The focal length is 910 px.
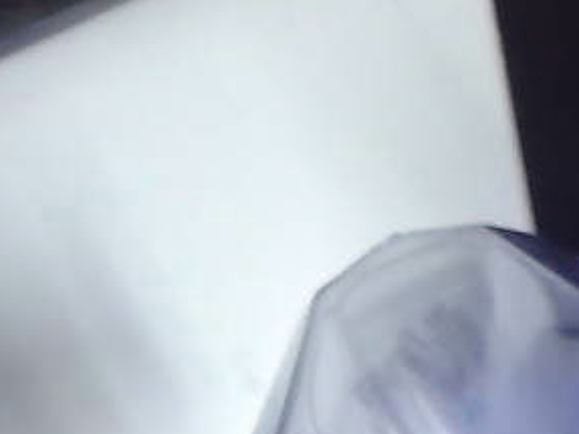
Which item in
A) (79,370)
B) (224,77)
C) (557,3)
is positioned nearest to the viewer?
(79,370)

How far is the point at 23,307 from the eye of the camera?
0.317 m

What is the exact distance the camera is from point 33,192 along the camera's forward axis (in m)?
0.325

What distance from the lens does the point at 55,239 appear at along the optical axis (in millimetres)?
324

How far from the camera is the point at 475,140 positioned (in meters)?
0.367

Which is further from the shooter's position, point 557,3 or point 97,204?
point 557,3

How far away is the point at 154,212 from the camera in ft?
1.093

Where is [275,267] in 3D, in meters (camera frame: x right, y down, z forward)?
(-0.005, 0.019, 0.338)

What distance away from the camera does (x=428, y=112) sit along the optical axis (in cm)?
36.5

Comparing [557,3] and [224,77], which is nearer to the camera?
[224,77]

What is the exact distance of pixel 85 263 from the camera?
0.324m

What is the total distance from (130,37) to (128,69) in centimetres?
1.3

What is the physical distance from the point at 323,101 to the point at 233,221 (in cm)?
6.0

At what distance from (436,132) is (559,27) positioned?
0.075m

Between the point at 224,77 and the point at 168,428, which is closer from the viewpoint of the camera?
the point at 168,428

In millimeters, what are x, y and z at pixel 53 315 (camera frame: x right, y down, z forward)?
(-81, 34, 318)

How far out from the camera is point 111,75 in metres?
0.340

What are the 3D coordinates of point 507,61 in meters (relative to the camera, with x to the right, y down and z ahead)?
(0.090, -0.064, 0.377)

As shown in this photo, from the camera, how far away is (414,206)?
0.356m

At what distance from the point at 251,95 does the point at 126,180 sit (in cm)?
5.8

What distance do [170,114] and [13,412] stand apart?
4.69 inches

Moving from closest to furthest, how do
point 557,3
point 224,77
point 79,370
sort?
point 79,370 → point 224,77 → point 557,3
